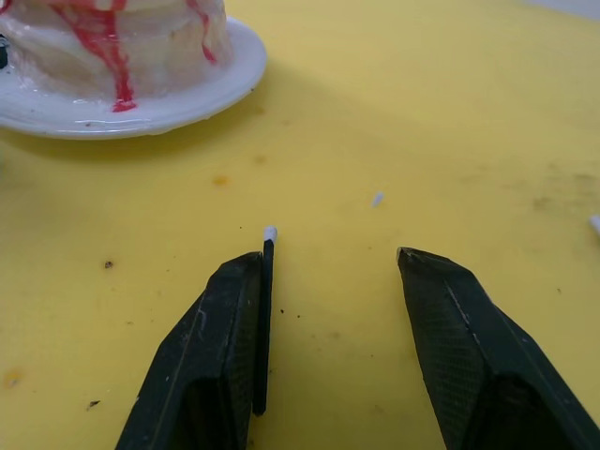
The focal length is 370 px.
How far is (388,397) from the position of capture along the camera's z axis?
7.9cm

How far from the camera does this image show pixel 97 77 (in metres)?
0.121

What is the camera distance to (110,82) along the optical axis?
12.3cm

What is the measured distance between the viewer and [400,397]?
0.080m

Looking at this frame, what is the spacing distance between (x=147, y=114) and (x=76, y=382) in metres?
0.086

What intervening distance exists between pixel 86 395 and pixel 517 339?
8.6 cm

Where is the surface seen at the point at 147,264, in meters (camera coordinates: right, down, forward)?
(-0.041, 0.011, 0.099)

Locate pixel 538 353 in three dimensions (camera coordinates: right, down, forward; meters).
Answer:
(0.041, 0.022, 0.062)

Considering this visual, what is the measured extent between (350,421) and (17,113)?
13.9cm

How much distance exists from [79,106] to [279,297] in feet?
0.320

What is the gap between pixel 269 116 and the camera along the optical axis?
0.152m

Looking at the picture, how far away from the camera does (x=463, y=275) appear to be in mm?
78

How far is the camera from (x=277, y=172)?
12.8 cm

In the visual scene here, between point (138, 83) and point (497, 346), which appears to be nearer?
point (497, 346)

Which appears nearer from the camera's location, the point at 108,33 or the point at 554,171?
the point at 108,33

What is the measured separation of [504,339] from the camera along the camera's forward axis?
6.3 cm

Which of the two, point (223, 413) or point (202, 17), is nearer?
point (223, 413)

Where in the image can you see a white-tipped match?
[265, 308]
